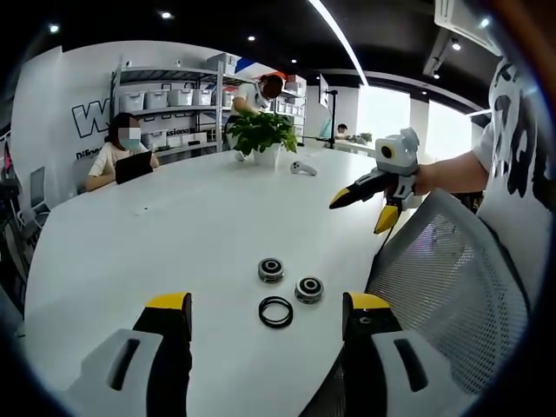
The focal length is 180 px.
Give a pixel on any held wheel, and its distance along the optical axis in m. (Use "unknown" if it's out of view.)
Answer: unknown
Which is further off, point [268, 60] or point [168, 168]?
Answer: point [268, 60]
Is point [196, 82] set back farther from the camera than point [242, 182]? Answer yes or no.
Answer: yes
